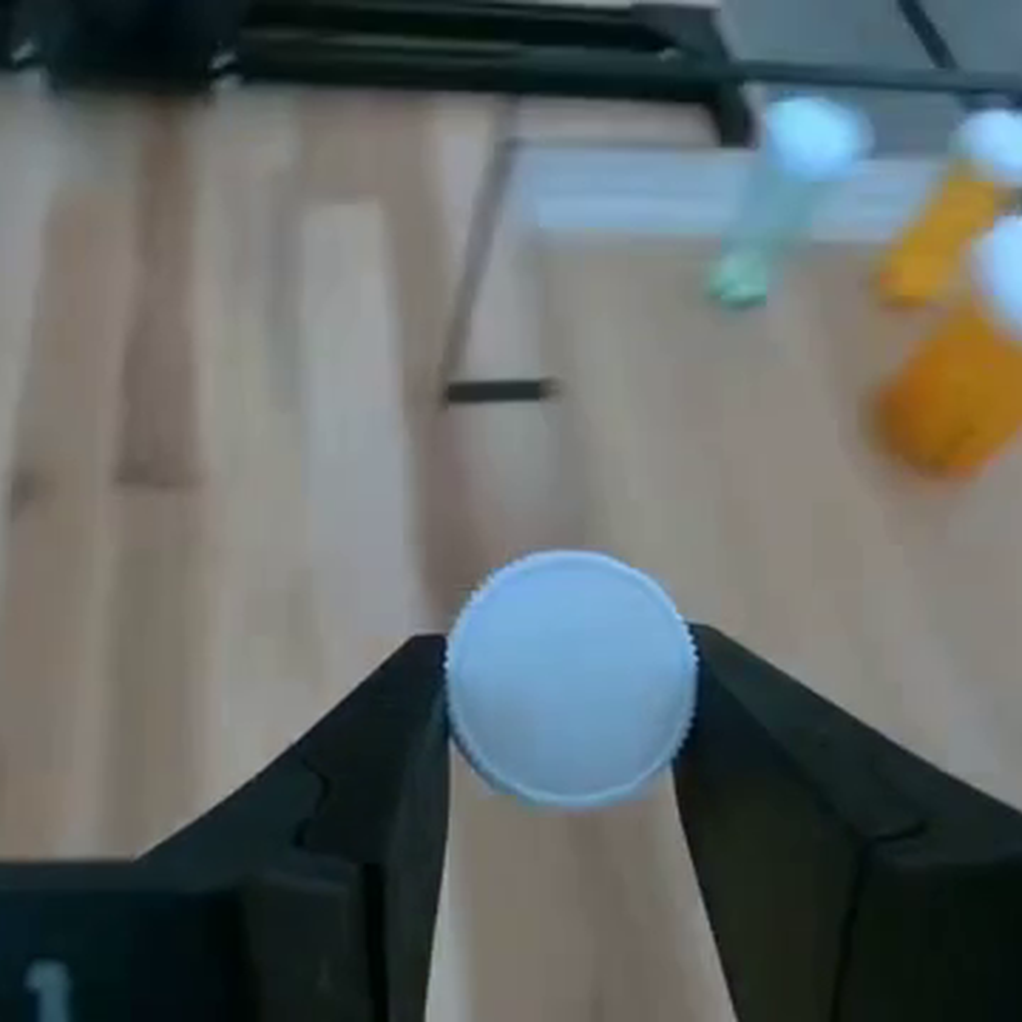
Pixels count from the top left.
In reality, the white round cap at <572, 648> is 26 millimetres wide.
